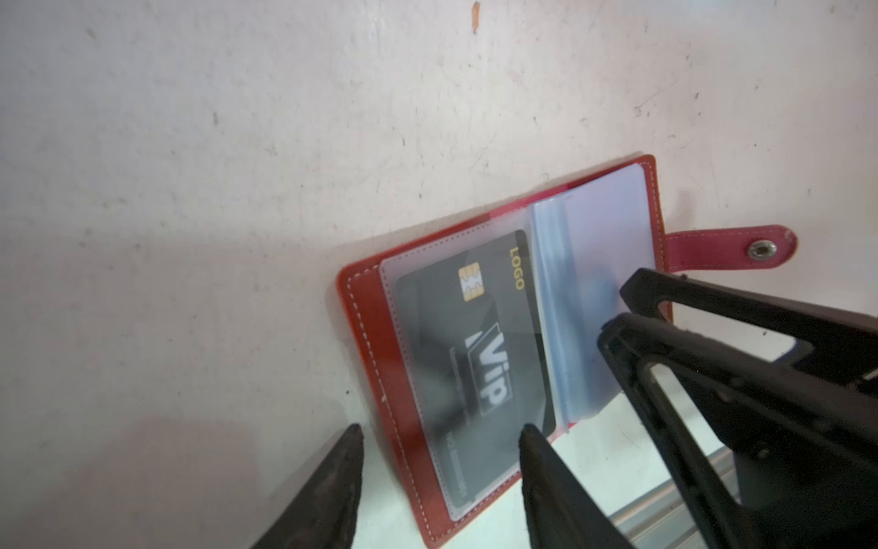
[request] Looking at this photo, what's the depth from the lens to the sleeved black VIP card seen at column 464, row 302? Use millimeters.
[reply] ~105 millimeters.
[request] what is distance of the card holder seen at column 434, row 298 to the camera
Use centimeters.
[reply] ~9.9 centimeters.
